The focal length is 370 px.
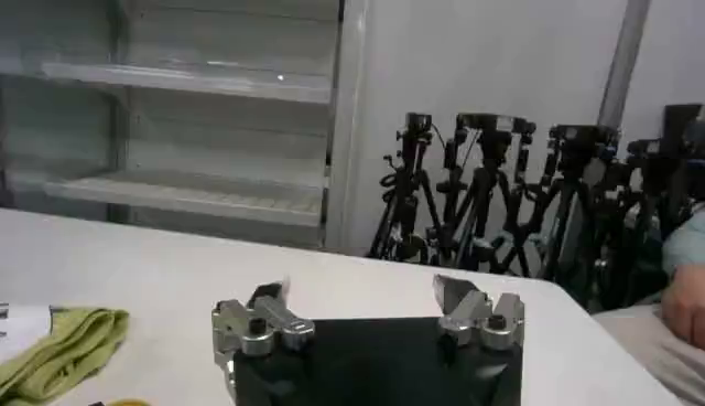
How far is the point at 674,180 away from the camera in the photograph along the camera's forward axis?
1107 millimetres

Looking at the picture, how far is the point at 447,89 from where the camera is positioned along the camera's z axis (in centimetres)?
151.6

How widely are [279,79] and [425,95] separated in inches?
23.59

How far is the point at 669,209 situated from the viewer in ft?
3.637

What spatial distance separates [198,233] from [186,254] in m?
0.996

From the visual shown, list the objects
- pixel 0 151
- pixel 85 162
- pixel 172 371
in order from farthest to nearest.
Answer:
pixel 85 162 > pixel 0 151 > pixel 172 371

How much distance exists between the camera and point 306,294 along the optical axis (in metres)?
0.483

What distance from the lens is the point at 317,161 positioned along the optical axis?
1433 millimetres

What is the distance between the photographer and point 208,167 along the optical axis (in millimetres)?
1476

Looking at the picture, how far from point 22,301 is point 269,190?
97.2 cm

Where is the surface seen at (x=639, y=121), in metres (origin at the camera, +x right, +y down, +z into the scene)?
(1.181, -0.366, 1.507)

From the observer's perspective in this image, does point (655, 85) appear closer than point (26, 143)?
No

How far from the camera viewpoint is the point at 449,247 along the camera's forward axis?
3.956 feet

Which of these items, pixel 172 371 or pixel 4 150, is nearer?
pixel 172 371

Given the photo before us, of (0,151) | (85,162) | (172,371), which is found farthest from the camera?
(85,162)

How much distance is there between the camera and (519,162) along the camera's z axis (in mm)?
1284

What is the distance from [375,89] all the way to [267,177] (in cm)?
57.2

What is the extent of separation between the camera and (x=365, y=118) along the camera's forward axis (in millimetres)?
1532

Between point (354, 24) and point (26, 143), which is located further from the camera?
point (354, 24)

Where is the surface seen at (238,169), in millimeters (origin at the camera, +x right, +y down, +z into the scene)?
(-477, -163, 1468)

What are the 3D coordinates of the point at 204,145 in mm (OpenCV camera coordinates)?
(-612, -259, 1458)

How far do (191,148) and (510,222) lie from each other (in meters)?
1.257

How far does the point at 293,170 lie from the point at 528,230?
0.916m
